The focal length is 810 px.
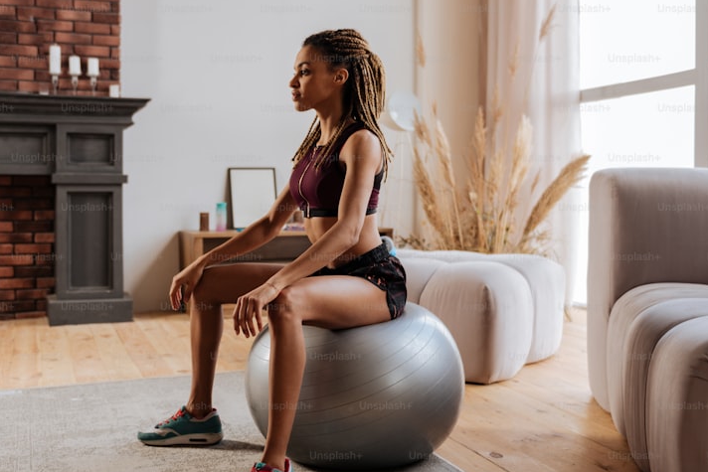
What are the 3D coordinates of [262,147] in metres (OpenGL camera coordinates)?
(-0.58, 0.56, -5.13)

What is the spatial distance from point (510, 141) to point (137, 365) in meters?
2.95

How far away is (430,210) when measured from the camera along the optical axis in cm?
429

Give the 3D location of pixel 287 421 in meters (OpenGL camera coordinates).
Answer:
(-0.15, -0.42, -1.85)

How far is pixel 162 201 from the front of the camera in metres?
4.89

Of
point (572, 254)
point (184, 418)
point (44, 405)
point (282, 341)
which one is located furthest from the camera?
point (572, 254)

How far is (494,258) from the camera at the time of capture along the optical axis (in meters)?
3.45

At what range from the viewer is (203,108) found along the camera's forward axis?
4966 mm

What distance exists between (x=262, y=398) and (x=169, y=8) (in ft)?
11.2

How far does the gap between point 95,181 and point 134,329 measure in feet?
2.69

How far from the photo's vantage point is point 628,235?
2.53 metres

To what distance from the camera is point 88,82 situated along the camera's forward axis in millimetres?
4503

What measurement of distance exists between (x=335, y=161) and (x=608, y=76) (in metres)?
3.38

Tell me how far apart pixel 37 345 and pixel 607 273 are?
261 centimetres

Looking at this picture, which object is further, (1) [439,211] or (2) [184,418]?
(1) [439,211]

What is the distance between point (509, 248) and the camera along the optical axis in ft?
14.2

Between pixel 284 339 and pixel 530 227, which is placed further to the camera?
pixel 530 227

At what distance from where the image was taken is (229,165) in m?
5.04

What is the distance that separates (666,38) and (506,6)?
120cm

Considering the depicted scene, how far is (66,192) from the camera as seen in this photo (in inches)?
169

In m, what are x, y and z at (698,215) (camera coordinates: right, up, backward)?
(1.07, 0.07, -2.54)

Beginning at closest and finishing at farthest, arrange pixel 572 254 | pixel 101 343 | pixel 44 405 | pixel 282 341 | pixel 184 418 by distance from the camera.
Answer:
pixel 282 341
pixel 184 418
pixel 44 405
pixel 101 343
pixel 572 254
